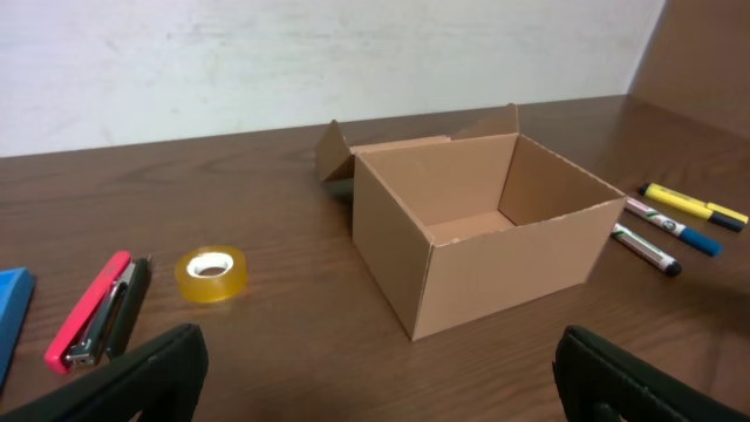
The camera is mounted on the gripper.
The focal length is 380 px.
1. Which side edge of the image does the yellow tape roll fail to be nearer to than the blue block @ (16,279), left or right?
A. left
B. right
A. left
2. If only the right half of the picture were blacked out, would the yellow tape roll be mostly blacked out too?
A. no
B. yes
A. no
